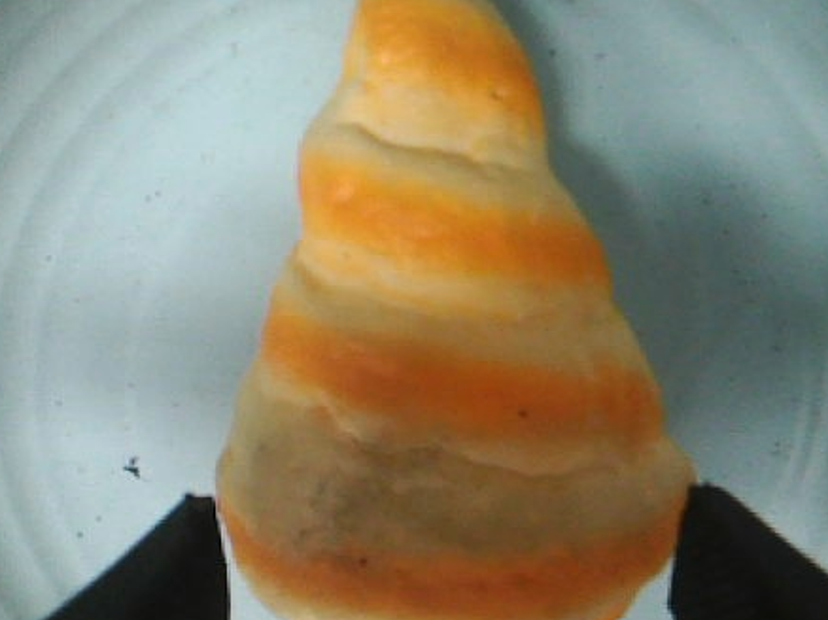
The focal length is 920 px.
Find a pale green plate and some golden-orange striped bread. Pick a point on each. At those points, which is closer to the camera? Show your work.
Pale green plate: pixel (76, 208), depth ≈ 16.6 cm
Golden-orange striped bread: pixel (454, 481), depth ≈ 14.1 cm
Compare the depths: 14.1 < 16.6
Answer: golden-orange striped bread
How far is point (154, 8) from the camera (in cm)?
15.7
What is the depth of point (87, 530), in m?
0.178
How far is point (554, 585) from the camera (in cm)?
14.4
